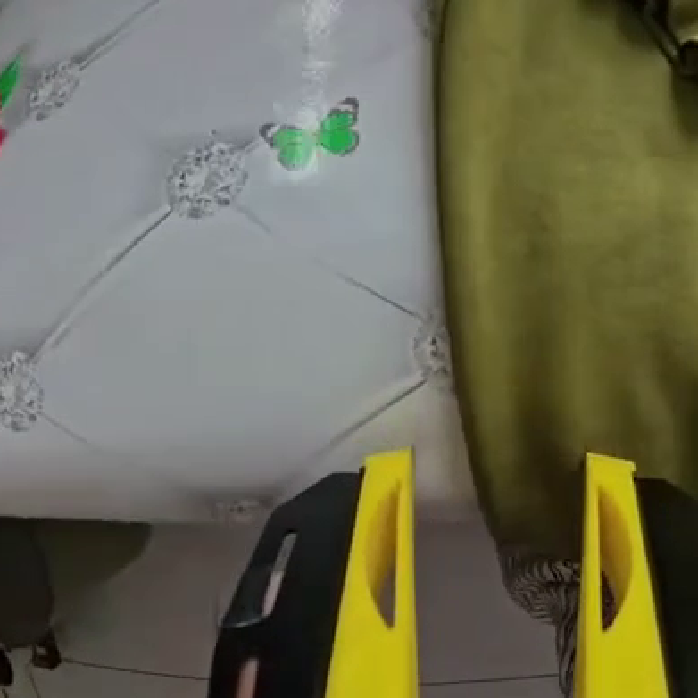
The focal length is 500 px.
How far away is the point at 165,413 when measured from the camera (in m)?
0.183

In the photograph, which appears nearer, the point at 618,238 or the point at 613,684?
the point at 613,684

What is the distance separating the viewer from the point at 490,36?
174 millimetres

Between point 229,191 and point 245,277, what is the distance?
1.34 inches

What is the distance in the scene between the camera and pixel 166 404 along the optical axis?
7.19 inches

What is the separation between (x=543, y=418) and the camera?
151 mm

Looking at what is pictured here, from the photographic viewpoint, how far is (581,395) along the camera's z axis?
14.8cm

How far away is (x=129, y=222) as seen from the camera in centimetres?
19.2

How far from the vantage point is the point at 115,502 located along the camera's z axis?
20.0 cm

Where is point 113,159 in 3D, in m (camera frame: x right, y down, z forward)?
(-0.100, -0.079, 0.199)

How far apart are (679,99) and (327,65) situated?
13.8cm

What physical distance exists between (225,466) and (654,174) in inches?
7.41

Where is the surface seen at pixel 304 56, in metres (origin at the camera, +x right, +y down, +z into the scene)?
(-0.024, -0.117, 0.191)

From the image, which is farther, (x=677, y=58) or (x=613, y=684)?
(x=677, y=58)

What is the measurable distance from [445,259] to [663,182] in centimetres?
8.5

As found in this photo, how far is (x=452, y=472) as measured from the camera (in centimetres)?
16.4

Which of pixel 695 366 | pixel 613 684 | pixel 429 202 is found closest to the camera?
pixel 613 684

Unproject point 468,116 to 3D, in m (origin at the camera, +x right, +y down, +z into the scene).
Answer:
(0.037, -0.084, 0.170)

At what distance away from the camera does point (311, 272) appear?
0.580 ft

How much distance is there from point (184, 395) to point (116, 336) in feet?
0.119

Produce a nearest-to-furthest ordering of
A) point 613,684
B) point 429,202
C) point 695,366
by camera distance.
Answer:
1. point 613,684
2. point 695,366
3. point 429,202

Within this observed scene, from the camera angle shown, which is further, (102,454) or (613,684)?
(102,454)

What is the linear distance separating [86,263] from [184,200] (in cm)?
4.7
